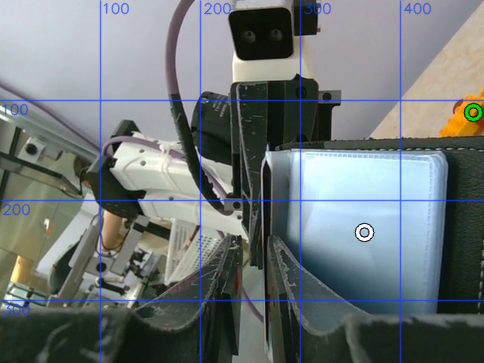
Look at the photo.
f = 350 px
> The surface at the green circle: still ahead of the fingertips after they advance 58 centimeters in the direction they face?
no
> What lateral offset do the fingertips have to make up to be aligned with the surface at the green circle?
right: 26.0 centimeters
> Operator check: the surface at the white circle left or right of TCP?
right
